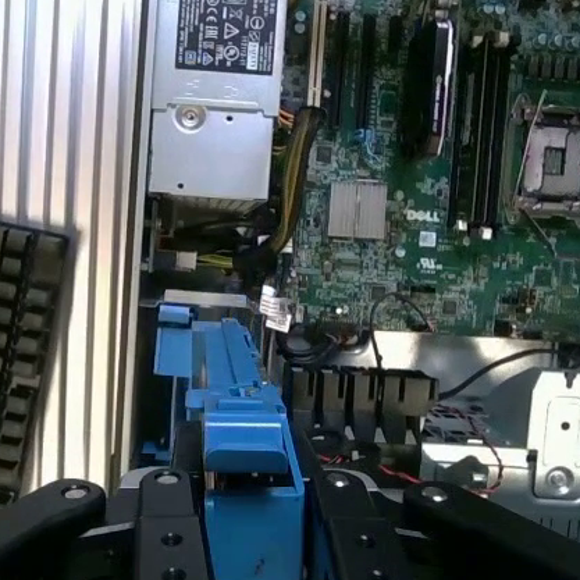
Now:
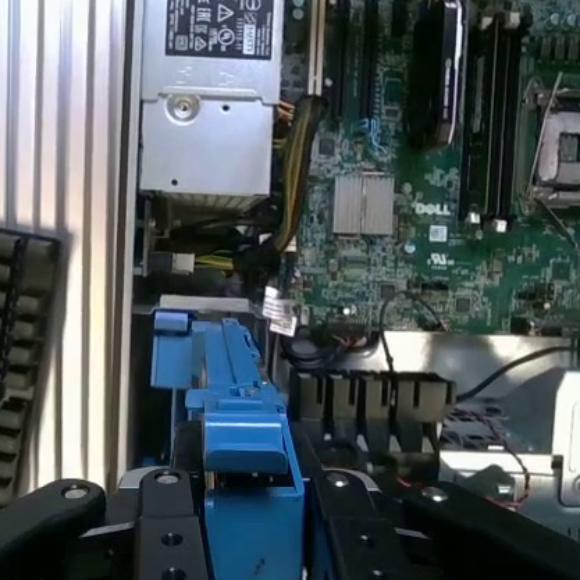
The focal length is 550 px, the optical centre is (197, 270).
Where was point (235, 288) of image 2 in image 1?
[234, 286]
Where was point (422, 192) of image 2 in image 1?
[413, 200]
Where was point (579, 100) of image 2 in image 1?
[564, 116]
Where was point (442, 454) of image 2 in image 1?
[425, 446]
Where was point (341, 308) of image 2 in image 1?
[334, 307]
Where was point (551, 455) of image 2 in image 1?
[526, 449]
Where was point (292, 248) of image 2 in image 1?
[289, 249]
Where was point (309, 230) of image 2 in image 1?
[305, 232]
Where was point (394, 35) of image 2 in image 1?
[390, 50]
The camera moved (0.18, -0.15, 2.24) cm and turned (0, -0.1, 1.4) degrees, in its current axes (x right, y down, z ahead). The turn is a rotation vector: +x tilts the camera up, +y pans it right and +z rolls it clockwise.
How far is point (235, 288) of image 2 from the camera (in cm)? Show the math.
In image 1: (234, 286)
Lens distortion: small
With the camera's turn undone = (234, 286) rotated by (0, 0.1, -1.4) degrees = (235, 285)
Disparity in y = 285 − 288 = -3 px, too small to triangulate
Depth by eye ≈ 35.5 cm
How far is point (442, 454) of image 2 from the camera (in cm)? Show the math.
In image 1: (425, 446)
Lens distortion: small
With the camera's turn undone = (425, 446) rotated by (0, 0.1, -1.4) degrees = (430, 440)
Disparity in y = 440 − 454 = -14 px
Pixels from centre = 440 − 270 = 170 px
Depth = (focal length × move down − pixels from centre × move ahead) ÷ disparity = (550 × (-0.15) − 170 × 2.24) ÷ (-14) = (-82.5 − 380.8) ÷ (-14) = -463.3 ÷ (-14) = 33.1 cm
